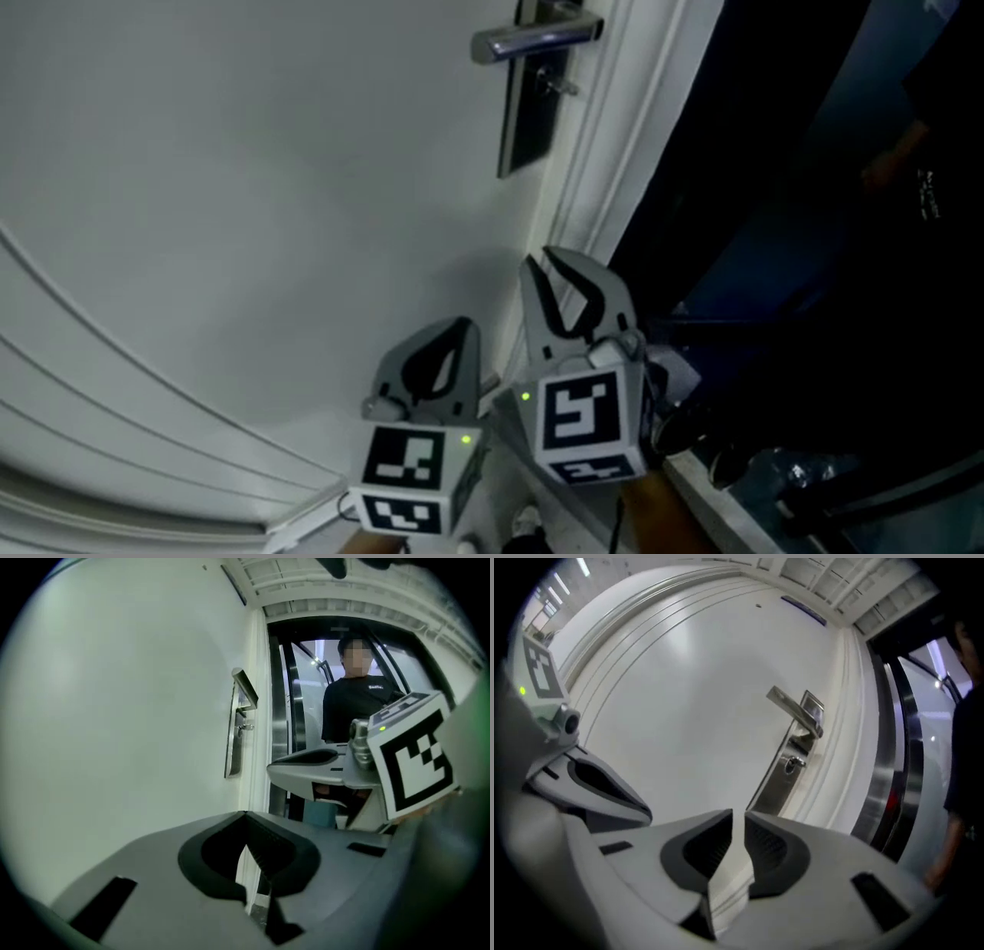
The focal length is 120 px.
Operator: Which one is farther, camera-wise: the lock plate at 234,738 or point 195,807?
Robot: It's the lock plate at 234,738.
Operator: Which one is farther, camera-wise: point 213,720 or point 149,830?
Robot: It's point 213,720.
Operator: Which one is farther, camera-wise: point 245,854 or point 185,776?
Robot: It's point 245,854.
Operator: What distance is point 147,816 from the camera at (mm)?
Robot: 103 mm, roughly.
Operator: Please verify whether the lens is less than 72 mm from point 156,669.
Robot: no
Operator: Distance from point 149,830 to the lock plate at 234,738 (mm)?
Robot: roughly 241 mm
